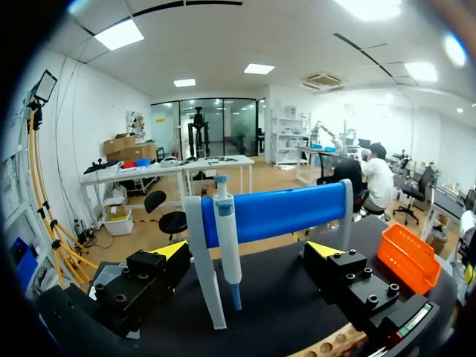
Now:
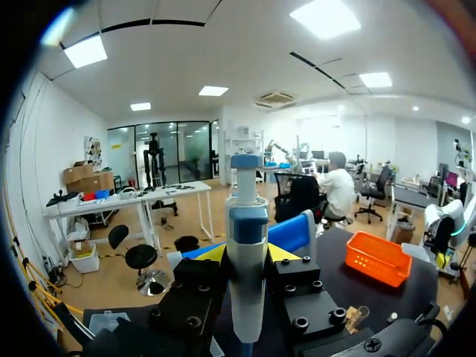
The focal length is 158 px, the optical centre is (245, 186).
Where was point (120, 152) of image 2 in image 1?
[163, 126]
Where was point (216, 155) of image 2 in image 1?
[263, 133]
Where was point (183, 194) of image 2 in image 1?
[225, 166]
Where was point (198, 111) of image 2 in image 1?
[245, 88]
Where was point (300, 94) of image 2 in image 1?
[347, 77]
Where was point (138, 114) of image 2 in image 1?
[182, 90]
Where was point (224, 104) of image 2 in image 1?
[271, 83]
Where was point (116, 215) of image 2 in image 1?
[156, 183]
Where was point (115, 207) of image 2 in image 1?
[155, 174]
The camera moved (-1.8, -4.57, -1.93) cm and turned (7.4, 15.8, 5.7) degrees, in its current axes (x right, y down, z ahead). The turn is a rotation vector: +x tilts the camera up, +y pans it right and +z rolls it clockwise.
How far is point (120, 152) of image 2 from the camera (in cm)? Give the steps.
Match in image 1: (163, 126)
Lens distortion: too large to triangulate
Depth by eye ≈ 407.8 cm
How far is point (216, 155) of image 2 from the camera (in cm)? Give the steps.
Match in image 1: (263, 133)
Lens distortion: small
Without the rotation = (263, 133) rotated by (-7.4, -15.8, -5.7) degrees = (215, 155)
Disparity in x = 215 − 216 = -1 px, too small to triangulate
Depth by eye ≈ 594.3 cm
